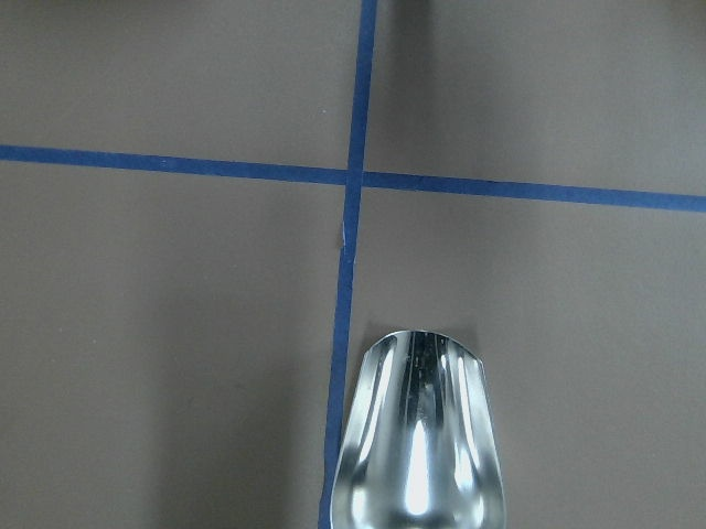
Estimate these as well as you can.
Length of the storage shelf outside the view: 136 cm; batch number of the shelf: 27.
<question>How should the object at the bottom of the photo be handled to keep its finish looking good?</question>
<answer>Hold it gently with soft, clean contact so the shiny surface isn't scratched or smudged.</answer>
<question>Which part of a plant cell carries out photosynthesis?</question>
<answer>The chloroplast</answer>
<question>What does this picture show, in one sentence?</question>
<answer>It shows a polished metal, scoop-like object over a grey surface marked with crossing blue lines.</answer>
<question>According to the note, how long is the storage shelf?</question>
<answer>136 cm</answer>
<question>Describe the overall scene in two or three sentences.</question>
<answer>A plain grey surface fills the view, with two blue lines crossing in its upper half. A shiny, silvery, rounded metal object enters from the bottom edge, just right of the line that runs up the photo. Soft shadows fall across parts of the surface.</answer>
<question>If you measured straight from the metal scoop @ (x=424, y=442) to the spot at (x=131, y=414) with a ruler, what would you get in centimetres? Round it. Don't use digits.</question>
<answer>Nineteen centimetres</answer>
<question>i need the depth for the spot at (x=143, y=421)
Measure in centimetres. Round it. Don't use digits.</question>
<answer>Thirty-three centimetres</answer>
